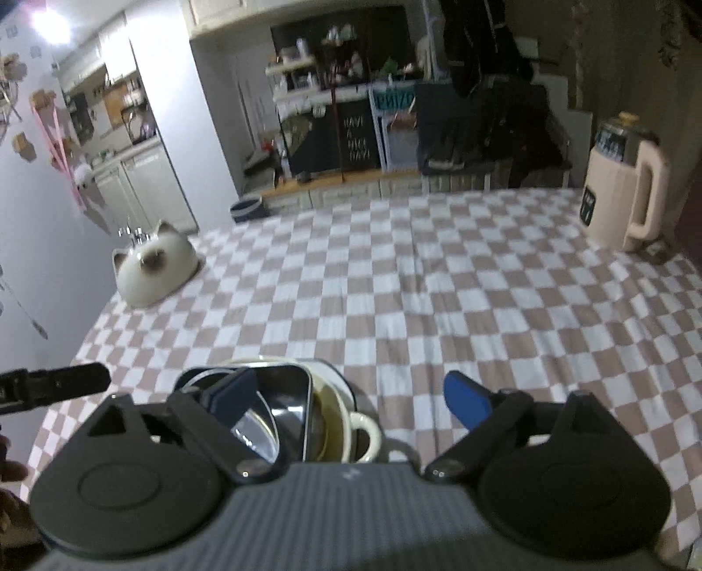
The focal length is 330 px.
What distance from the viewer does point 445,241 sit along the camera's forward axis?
533 millimetres

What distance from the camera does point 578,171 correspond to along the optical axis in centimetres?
189.0

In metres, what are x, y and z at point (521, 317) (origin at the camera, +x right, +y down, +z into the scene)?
(0.222, 0.024, 0.386)

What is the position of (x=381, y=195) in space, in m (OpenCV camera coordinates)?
(0.208, -0.728, 2.228)

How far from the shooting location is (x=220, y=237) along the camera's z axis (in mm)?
697

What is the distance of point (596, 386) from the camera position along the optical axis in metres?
0.288

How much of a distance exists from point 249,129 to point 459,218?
236.5cm

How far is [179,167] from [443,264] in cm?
231.4

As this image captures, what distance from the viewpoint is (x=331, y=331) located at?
0.428m

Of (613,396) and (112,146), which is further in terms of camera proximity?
(112,146)

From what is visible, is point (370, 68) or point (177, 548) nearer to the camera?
point (177, 548)

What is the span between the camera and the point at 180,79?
1.597 metres

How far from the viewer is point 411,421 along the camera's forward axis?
0.317 metres

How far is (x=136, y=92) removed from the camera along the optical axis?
5.556 ft

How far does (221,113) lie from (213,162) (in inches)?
14.85

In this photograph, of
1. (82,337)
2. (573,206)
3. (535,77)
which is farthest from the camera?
(535,77)

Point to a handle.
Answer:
[657,192]

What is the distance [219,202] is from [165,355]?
7.030 ft
